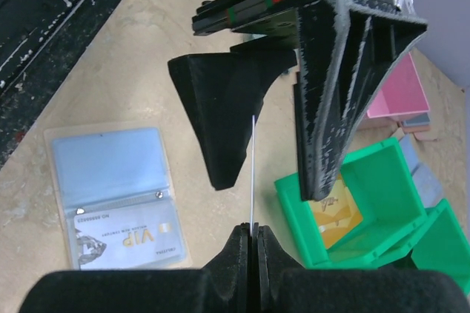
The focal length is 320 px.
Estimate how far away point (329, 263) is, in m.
0.361
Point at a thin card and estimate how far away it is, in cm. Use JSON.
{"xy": [128, 237], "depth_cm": 29.3}
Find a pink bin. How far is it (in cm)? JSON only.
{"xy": [399, 103], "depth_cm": 55.3}
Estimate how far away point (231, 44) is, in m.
0.429
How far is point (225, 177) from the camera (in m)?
0.188
